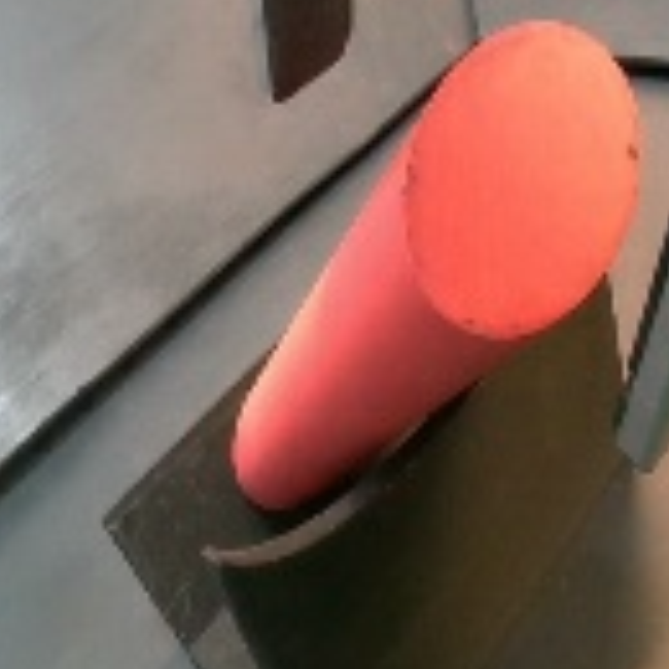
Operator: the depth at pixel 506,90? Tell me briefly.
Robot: Approximately 13.3 centimeters.
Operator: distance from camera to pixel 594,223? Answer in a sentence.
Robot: The depth is 13.3 centimeters.
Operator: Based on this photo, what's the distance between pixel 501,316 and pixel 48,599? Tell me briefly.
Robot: Just about 22.9 centimeters.
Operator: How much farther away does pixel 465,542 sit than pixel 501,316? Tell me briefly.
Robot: Around 7.0 centimeters deeper.
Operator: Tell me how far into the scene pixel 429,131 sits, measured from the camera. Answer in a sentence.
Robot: It's roughly 12.7 centimeters from the lens.
